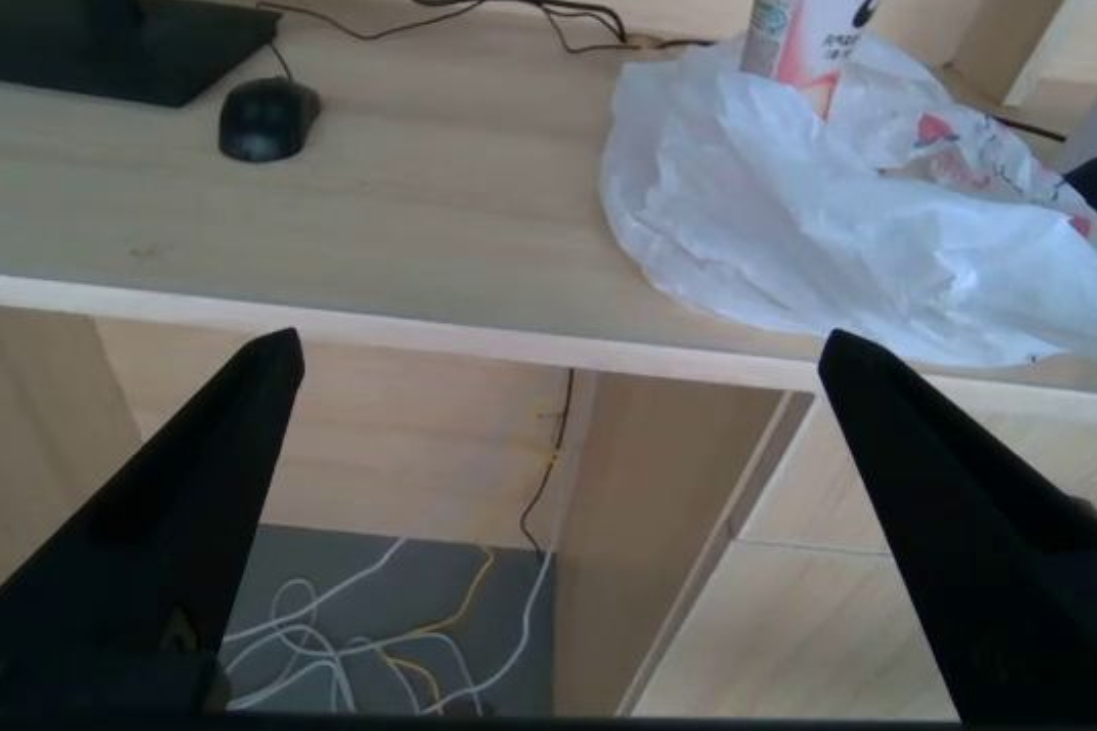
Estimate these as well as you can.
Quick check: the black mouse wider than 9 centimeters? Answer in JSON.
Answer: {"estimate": false}
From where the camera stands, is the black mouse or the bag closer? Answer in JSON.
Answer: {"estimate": "bag"}
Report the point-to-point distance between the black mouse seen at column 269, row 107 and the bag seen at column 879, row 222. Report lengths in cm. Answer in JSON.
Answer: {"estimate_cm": 34.0}
